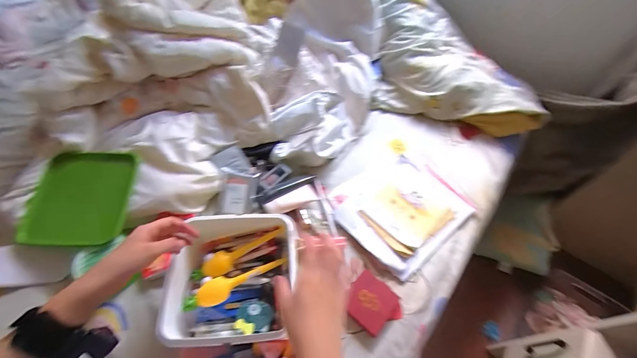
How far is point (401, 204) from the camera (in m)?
0.636
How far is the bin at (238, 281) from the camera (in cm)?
49.2
